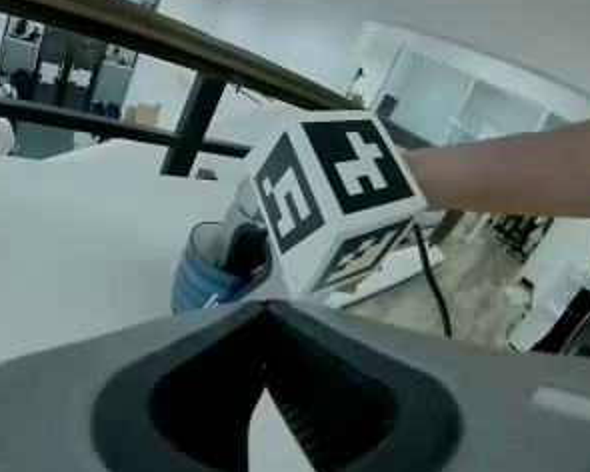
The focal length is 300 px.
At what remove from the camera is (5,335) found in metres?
0.198

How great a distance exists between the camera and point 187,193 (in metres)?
0.514

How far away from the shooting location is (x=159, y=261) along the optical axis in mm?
366

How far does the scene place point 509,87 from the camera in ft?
13.259

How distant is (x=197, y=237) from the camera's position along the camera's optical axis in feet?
1.002

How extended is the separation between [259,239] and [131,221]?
22.4cm

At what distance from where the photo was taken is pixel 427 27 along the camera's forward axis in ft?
10.309

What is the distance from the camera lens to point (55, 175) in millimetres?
359

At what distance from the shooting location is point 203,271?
0.965 ft

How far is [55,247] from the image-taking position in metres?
0.288

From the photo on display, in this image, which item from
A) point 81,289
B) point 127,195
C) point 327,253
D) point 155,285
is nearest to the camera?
point 327,253

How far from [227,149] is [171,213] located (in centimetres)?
33.8

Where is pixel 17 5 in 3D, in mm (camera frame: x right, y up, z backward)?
(-418, 320, -251)

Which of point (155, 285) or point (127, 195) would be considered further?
point (127, 195)

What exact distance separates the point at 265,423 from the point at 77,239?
288 mm

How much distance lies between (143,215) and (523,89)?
18.839ft

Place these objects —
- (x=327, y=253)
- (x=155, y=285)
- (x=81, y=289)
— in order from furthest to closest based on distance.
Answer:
(x=155, y=285) > (x=81, y=289) > (x=327, y=253)

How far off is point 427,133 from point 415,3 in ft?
7.497

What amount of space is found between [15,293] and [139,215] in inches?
8.08

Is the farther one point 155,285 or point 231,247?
point 155,285

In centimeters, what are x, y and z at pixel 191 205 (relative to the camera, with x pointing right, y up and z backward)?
(-17.6, 4.8, -49.2)

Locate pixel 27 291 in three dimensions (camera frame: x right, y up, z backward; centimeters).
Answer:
(-25.5, -6.8, -23.6)

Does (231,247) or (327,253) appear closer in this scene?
(327,253)
